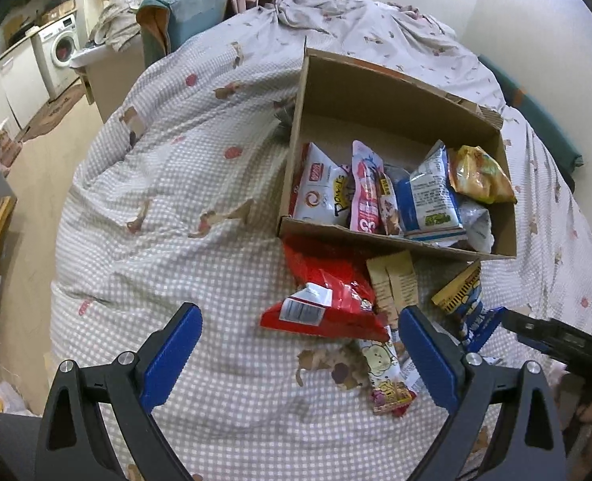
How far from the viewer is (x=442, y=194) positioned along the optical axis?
21.4 centimetres

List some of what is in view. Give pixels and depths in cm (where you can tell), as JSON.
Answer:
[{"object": "cardboard box", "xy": [402, 97], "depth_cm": 23.8}, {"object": "checked bed cover", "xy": [158, 205], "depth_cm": 25.0}, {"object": "small cartoon packet", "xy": [386, 373], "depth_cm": 18.7}, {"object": "tan packet", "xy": [394, 281], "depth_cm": 22.4}, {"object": "washing machine", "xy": [60, 46]}, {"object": "red bag", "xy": [330, 297], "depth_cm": 17.9}]

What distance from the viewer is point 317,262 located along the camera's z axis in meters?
0.21

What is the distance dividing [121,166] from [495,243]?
52.5 centimetres

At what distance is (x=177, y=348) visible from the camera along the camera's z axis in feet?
0.27

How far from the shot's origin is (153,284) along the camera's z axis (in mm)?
194

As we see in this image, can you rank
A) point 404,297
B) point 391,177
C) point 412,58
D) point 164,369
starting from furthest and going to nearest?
point 412,58
point 391,177
point 404,297
point 164,369

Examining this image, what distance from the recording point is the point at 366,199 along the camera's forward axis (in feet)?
0.81

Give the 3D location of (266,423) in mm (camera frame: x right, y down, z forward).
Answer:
(-25, 153, 163)

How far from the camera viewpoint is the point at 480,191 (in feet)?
0.72

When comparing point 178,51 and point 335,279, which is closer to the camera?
point 335,279

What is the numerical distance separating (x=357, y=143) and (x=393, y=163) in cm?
8.7

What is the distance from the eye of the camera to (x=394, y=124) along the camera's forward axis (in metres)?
0.29

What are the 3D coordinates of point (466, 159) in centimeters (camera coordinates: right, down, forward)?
(19.5, -9.3, 22.1)

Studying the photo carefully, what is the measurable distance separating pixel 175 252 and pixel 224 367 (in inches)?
4.49

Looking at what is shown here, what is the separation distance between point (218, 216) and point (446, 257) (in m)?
0.26

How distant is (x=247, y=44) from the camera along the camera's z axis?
408 millimetres
